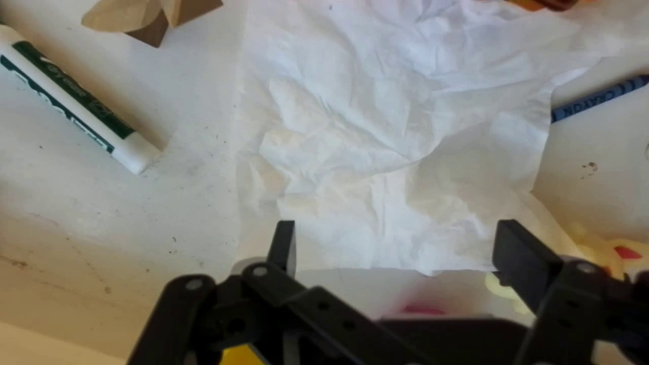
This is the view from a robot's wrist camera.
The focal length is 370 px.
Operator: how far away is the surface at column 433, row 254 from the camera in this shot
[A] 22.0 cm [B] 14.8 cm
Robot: A
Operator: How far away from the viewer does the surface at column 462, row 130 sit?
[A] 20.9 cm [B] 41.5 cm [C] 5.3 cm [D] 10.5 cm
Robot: A
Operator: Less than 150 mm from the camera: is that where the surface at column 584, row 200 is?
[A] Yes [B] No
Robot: B
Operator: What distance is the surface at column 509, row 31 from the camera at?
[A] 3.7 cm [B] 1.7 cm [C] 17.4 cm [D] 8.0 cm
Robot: C
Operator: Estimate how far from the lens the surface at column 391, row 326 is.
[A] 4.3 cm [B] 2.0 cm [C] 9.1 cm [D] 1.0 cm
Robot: C
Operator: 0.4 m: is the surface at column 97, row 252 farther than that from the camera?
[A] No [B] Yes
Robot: A
